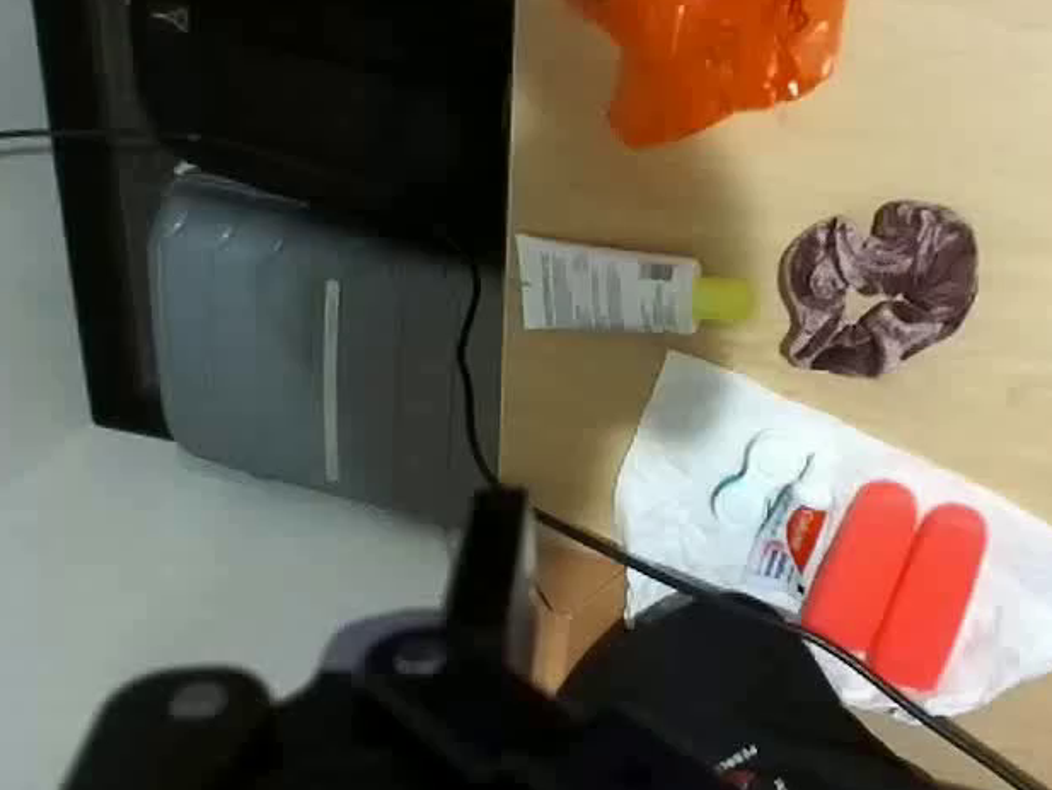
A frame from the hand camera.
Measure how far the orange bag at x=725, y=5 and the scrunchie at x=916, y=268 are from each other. About 15.1 centimeters
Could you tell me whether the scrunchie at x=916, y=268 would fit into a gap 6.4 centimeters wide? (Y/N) N
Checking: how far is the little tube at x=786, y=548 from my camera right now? About 70.5 centimeters
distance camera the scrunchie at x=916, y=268 About 59.7 centimeters
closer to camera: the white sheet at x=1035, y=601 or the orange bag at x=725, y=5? The orange bag
